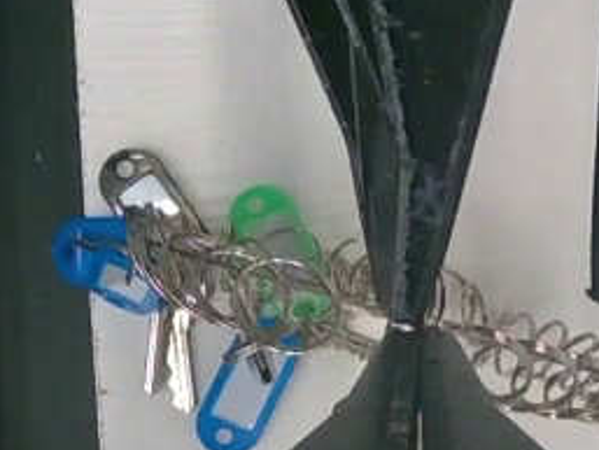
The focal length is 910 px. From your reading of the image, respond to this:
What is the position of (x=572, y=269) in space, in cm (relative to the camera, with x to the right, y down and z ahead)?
(9.9, 1.6, 32.1)

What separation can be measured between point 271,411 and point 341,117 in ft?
0.598

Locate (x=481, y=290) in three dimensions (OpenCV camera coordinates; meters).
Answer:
(0.065, 0.023, 0.318)

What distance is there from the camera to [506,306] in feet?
1.045

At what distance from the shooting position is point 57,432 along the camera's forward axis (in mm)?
308

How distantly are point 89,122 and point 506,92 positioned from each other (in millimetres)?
144

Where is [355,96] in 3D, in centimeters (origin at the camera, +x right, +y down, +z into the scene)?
(0.9, -1.9, 13.8)

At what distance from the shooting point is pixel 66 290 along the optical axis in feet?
1.020

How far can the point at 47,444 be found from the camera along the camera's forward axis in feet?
1.008

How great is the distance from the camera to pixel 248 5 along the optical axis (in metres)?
0.318

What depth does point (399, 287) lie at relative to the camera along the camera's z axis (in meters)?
0.136

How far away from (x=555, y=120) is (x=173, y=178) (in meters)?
0.137

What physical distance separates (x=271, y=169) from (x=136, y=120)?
4.7 centimetres

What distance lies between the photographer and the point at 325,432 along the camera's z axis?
100 millimetres

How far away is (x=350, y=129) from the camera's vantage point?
0.142m

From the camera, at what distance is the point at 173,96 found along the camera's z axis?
31.4cm

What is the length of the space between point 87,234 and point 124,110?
0.043 m

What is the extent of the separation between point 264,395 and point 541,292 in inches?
4.11
